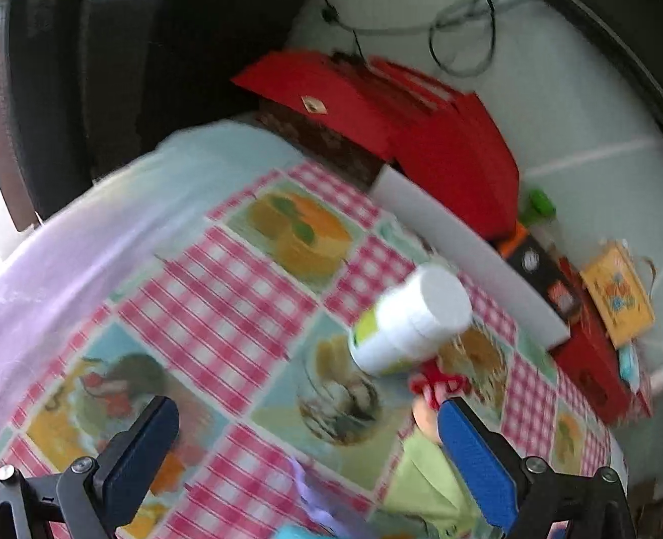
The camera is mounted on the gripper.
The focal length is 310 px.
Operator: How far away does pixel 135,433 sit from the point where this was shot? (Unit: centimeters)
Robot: approximately 6.7 cm
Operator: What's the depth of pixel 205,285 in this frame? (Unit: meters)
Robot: approximately 0.237 m
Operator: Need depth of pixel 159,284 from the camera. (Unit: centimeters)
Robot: approximately 21.9 cm
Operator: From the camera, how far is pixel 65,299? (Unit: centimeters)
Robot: approximately 17.4 cm
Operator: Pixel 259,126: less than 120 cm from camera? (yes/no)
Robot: yes
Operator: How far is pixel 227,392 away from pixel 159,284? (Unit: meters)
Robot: approximately 0.101 m
